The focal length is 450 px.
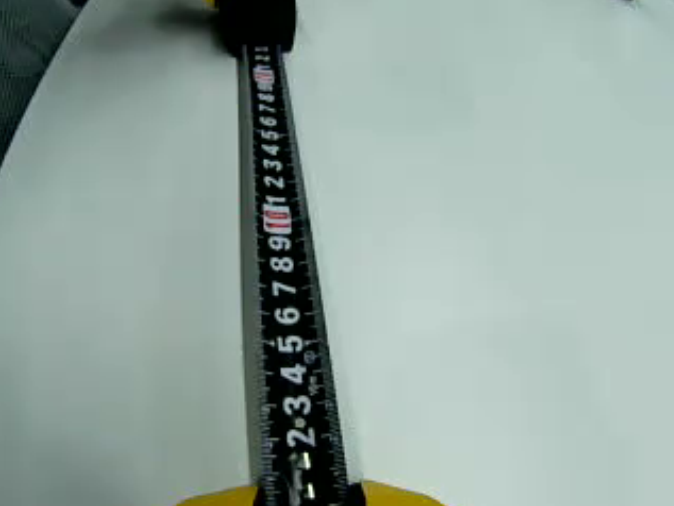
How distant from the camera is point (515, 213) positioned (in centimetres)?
19.0

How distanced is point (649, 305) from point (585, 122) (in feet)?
0.394

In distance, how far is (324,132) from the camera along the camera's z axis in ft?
0.688

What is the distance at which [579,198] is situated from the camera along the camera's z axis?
0.650ft

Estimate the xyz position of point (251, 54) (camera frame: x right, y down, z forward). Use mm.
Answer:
(-46, -112, 232)

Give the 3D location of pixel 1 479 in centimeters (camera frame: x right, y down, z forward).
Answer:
(-12.0, 8.2, 11.3)

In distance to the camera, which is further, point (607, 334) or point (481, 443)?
point (607, 334)

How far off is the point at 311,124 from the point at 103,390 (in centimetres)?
15.1

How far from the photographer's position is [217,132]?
0.208m

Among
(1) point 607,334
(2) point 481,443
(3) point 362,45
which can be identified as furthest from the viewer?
(3) point 362,45

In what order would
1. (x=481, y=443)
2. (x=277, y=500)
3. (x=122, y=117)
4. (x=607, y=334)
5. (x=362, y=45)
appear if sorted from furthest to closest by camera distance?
(x=362, y=45) → (x=122, y=117) → (x=607, y=334) → (x=481, y=443) → (x=277, y=500)

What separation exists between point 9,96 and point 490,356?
33.4 cm

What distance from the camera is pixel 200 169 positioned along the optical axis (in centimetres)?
19.4

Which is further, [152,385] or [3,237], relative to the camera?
[3,237]

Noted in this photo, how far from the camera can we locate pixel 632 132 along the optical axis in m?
0.234

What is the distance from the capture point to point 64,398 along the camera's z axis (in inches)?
5.26

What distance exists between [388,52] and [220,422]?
224 mm

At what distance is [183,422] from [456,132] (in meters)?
0.179

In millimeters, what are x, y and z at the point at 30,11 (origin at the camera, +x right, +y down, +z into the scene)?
(-247, -202, 267)

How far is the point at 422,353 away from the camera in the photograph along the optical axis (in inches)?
6.01

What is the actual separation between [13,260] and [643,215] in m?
0.307

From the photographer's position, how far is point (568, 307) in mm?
166
